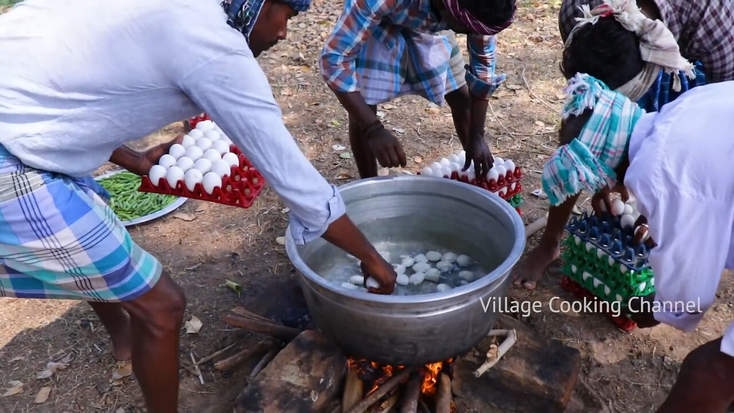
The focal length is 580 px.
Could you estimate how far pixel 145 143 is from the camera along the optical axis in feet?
12.7

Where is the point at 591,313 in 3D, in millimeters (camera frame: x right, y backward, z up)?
(946, -2451, -451)

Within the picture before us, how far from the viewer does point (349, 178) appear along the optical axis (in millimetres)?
3443

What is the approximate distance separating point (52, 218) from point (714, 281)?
1591 mm

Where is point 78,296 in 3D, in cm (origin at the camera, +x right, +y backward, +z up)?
(-80, -161, -25)

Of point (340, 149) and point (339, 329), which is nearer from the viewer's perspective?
point (339, 329)

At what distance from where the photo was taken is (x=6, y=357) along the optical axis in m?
2.34

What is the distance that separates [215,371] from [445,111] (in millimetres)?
2569

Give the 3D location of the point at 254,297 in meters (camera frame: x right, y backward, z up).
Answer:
(-0.49, -2.56, -0.40)

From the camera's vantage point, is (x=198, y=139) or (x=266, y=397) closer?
(x=266, y=397)

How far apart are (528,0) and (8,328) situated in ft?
17.7

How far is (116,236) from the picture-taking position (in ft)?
5.02

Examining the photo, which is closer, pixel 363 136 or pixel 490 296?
pixel 490 296

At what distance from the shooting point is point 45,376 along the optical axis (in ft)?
7.37

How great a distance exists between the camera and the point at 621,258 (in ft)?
7.14

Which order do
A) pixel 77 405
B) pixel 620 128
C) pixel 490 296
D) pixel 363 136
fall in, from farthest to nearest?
pixel 363 136 → pixel 77 405 → pixel 490 296 → pixel 620 128

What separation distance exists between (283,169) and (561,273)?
173cm

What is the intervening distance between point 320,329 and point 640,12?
4.92ft

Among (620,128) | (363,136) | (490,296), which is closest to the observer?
(620,128)

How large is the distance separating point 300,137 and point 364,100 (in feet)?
4.78

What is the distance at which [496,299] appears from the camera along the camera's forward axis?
1.83 metres

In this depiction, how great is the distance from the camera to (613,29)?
6.18ft

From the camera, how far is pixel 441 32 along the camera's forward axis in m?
2.71
